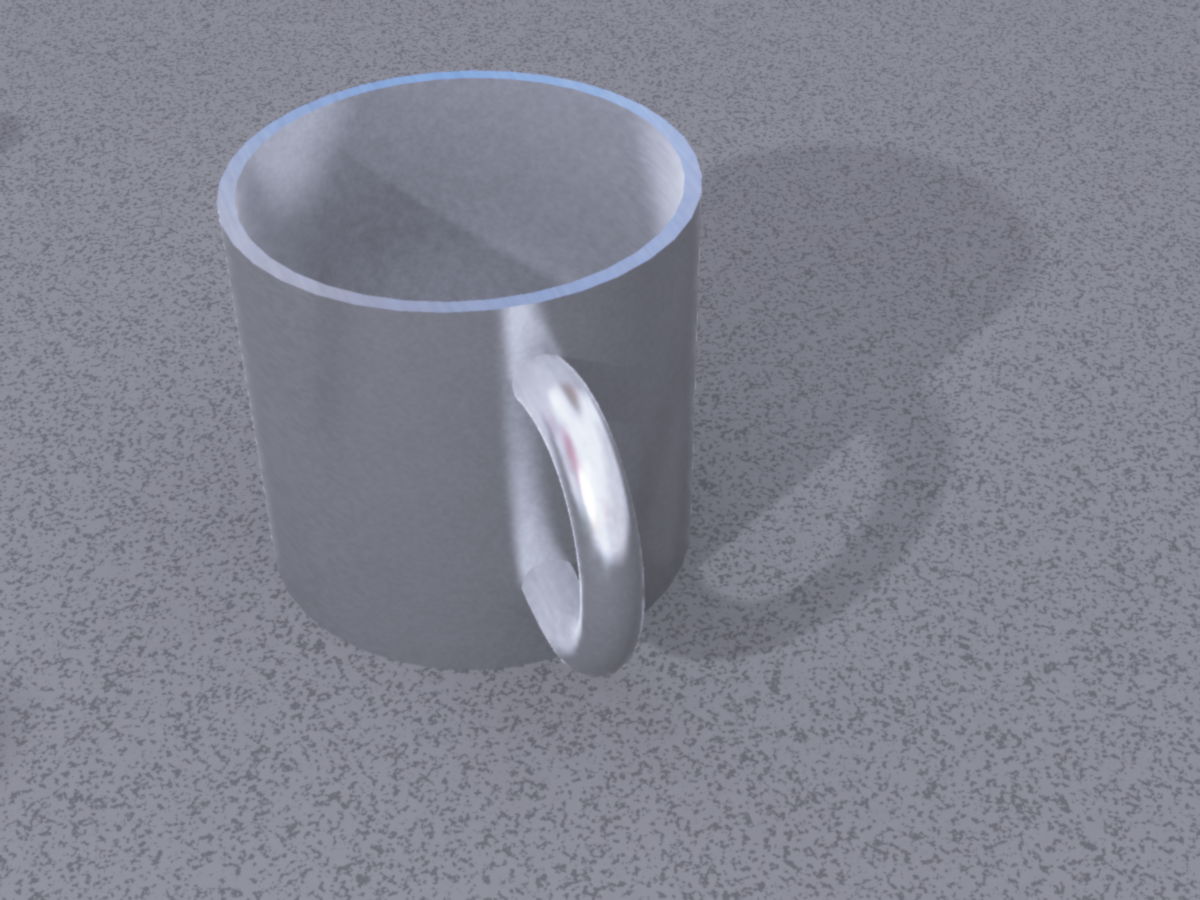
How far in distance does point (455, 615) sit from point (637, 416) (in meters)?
0.049

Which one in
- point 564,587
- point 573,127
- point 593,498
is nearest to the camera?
point 593,498

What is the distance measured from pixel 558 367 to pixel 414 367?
2.3cm

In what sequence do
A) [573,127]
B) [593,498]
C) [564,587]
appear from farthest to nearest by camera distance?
[573,127]
[564,587]
[593,498]

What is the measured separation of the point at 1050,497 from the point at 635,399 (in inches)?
4.17

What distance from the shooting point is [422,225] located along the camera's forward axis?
35.3 cm

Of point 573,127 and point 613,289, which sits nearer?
point 613,289

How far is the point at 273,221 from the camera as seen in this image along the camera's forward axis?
1.065 ft

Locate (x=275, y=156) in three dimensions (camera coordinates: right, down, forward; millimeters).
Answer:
(-59, -54, 320)

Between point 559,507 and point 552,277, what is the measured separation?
0.244ft

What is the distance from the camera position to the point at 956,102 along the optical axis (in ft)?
1.619

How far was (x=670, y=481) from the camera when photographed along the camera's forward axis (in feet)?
1.050

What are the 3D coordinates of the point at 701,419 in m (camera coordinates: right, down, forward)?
(0.022, -0.007, 0.378)

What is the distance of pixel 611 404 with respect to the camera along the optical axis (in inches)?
11.55

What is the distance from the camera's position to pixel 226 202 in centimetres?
29.8

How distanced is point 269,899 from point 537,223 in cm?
14.4

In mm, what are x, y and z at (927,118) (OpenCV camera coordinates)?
(91, -92, 486)

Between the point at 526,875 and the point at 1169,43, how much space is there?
35.6 cm

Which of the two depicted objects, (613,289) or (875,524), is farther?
(875,524)

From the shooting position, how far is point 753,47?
1.714 ft

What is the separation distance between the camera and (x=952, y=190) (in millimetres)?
455

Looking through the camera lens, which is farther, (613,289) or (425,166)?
(425,166)

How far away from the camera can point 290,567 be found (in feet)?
1.079
